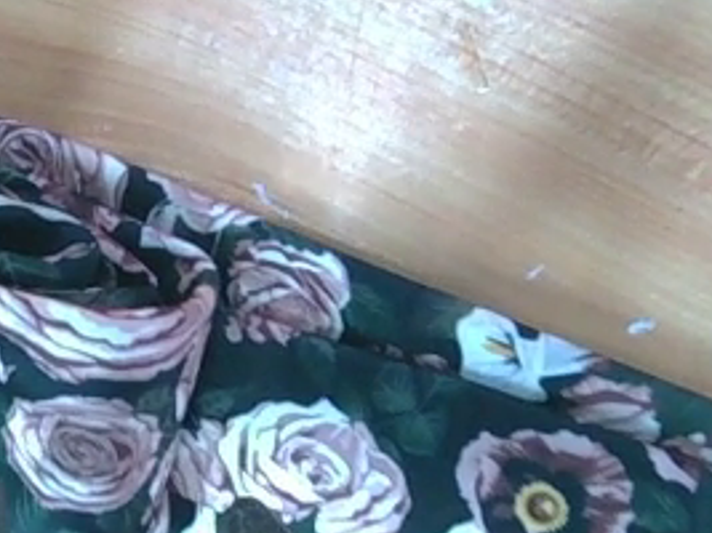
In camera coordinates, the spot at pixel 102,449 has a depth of 15 centimeters.
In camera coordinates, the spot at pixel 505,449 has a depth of 16 centimeters.
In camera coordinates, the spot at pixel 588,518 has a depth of 16 centimeters.
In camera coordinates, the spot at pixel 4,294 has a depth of 14 centimeters.
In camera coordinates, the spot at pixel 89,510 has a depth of 15 centimeters.
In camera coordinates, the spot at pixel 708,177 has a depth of 15 centimeters.
